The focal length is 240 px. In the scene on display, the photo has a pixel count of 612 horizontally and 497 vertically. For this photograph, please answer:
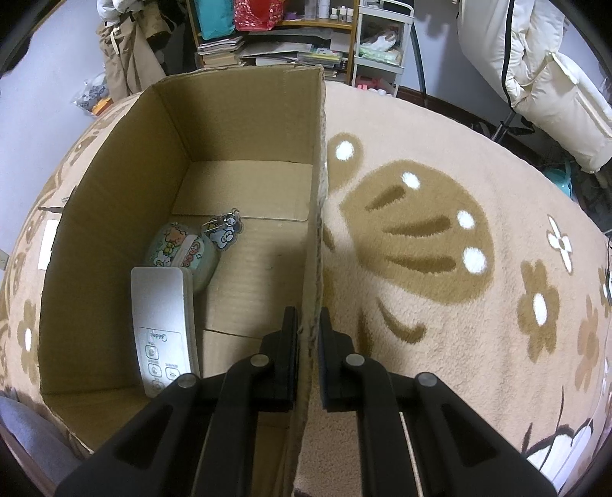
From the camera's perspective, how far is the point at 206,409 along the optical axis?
0.06 meters

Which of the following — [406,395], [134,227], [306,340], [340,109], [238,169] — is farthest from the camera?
[340,109]

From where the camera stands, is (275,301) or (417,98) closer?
(275,301)

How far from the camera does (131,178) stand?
140 millimetres

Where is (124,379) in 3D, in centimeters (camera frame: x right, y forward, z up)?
(-14.6, 12.9, -10.2)

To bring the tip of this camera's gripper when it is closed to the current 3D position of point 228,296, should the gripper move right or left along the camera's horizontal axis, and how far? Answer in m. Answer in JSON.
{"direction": "left", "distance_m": 0.062}

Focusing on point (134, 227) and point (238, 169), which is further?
point (238, 169)

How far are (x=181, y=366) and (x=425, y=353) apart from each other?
0.19m

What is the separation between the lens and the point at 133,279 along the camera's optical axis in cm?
14.0

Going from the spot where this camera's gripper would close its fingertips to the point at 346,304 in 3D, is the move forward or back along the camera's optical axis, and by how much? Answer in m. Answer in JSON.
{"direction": "forward", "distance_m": 0.051}

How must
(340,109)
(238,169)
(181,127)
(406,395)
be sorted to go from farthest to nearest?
1. (340,109)
2. (238,169)
3. (181,127)
4. (406,395)

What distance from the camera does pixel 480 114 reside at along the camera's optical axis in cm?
88.1

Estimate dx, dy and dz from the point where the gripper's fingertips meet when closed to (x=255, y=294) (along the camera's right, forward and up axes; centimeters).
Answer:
(-4.0, 5.2, 0.5)

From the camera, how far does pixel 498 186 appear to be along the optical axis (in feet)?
0.77

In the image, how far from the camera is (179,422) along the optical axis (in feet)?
0.15

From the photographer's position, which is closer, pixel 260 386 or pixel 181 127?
pixel 260 386

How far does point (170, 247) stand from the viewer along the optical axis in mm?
166

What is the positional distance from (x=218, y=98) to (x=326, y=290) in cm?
18.4

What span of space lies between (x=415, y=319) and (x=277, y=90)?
0.701 ft

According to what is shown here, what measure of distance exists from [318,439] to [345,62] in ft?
3.73

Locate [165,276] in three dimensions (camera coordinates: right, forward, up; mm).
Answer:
(-97, 144, -15)

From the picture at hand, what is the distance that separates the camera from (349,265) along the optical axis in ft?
0.63

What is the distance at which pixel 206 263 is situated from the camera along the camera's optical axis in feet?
0.55

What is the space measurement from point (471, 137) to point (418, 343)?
13.69 inches

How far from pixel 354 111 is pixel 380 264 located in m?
0.23

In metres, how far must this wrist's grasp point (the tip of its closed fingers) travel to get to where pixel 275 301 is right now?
0.06

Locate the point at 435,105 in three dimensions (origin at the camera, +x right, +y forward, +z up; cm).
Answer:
(71.8, 96.4, 82.0)
